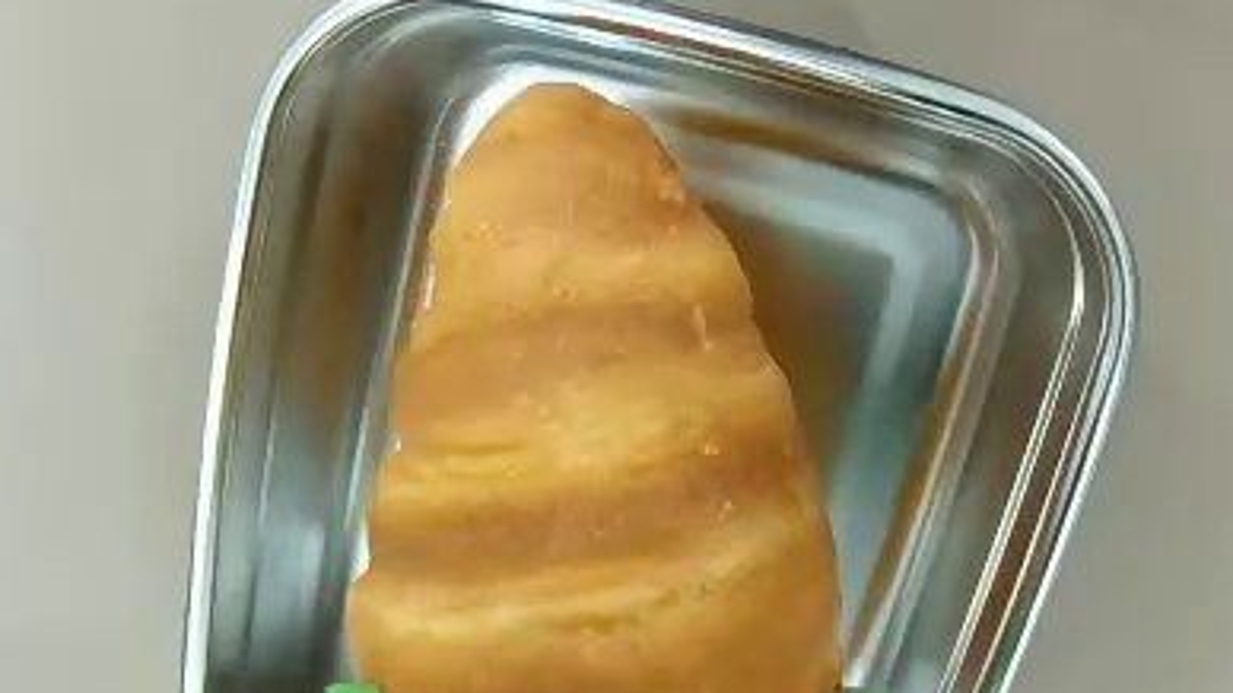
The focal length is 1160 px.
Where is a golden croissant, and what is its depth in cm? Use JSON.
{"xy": [602, 548], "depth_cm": 11.8}
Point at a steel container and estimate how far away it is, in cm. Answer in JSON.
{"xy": [1012, 278], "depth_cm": 19.8}
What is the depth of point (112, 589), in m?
0.26
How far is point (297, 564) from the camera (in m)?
0.21
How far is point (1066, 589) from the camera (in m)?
0.21
